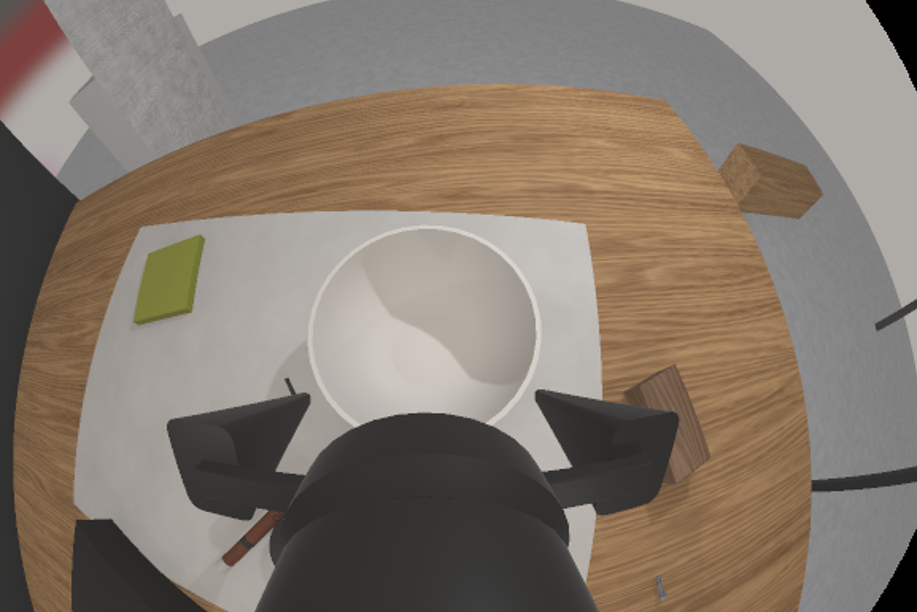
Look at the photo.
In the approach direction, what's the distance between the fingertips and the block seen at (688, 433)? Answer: approx. 1.8 centimetres
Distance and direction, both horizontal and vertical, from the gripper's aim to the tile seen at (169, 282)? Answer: 25.6 centimetres to the left, 5.2 centimetres up
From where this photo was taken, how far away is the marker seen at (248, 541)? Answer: approx. 18.1 centimetres
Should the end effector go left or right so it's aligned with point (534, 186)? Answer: right
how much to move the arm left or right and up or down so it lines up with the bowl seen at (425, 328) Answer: 0.2 centimetres to the right, 1.5 centimetres up
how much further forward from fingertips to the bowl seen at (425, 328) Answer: approx. 9.8 centimetres
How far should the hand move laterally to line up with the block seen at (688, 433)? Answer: 18.2 centimetres to the right
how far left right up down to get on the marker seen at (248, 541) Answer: 12.5 centimetres to the left, 13.1 centimetres down
